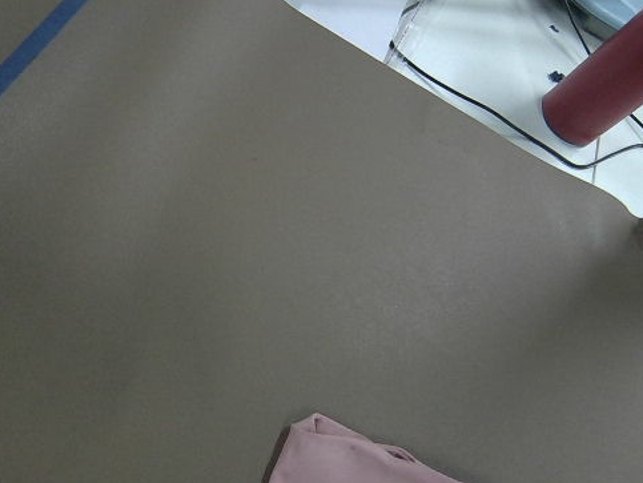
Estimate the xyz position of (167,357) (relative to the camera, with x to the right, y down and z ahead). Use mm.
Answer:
(-66, 49, 259)

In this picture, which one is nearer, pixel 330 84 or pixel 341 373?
pixel 341 373

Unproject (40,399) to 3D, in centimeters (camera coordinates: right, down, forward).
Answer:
(-10.8, 6.1, 23.2)

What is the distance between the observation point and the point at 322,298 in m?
0.303

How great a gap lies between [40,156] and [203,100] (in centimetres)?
8.9

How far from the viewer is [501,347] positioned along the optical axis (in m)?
0.333

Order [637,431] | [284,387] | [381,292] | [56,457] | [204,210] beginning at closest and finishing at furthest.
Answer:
[56,457] < [284,387] < [204,210] < [381,292] < [637,431]

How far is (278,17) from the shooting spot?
0.374m

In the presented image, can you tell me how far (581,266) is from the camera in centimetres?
38.5

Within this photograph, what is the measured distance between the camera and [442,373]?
12.28 inches

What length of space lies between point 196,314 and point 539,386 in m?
0.187

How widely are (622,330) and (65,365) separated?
0.311 meters

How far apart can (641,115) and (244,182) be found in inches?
21.04

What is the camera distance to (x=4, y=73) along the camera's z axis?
286 mm

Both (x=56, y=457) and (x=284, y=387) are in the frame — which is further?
(x=284, y=387)

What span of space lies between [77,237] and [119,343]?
5.1 centimetres

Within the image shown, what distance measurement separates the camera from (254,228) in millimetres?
305

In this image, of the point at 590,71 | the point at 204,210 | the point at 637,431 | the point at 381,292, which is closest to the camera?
the point at 204,210

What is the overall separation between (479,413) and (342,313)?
0.085 meters

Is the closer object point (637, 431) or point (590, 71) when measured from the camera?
point (637, 431)

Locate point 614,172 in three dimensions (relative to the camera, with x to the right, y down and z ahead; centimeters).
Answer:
(28.3, -6.7, 61.5)

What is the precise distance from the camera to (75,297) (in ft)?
0.836

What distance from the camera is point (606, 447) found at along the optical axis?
33.2 cm
